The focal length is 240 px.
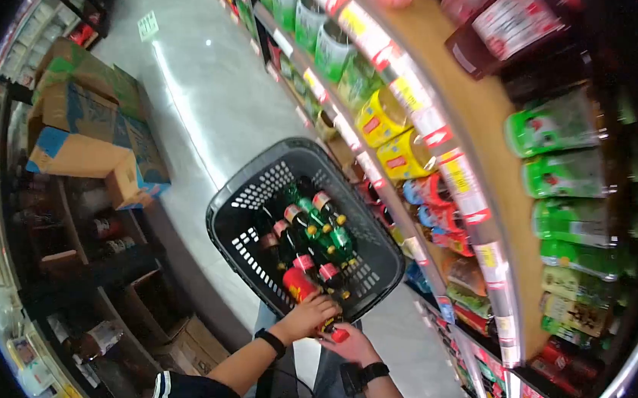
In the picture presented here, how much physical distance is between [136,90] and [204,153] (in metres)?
0.55

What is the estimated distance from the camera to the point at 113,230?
0.79m

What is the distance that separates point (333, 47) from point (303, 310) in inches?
20.92

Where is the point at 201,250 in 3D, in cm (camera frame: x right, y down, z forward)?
(-54.7, 23.9, 97.3)

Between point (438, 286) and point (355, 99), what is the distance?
556mm

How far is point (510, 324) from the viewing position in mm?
276

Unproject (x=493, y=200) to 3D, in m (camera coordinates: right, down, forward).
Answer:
(0.225, 0.003, 0.242)

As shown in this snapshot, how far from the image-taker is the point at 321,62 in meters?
0.46

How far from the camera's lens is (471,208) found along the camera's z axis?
0.847ft

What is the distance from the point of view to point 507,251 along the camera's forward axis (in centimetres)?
24.7

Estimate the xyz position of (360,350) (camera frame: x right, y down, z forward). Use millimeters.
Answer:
(82, 311, 402)

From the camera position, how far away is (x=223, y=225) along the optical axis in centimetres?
61.0

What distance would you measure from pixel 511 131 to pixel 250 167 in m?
0.57

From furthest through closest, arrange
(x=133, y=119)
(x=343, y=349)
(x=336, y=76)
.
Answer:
(x=133, y=119), (x=336, y=76), (x=343, y=349)

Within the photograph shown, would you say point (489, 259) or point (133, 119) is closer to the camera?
point (489, 259)

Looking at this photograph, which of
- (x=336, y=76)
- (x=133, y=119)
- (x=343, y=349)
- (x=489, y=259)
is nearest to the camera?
(x=489, y=259)

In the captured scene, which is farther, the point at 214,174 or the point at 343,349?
the point at 214,174

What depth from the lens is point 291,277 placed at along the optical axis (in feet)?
1.89

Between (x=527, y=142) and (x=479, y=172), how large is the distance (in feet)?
0.32

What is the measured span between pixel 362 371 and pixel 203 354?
0.75m

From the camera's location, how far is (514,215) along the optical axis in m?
0.25

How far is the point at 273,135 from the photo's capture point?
100.8 cm

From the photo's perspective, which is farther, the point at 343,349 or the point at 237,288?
the point at 237,288
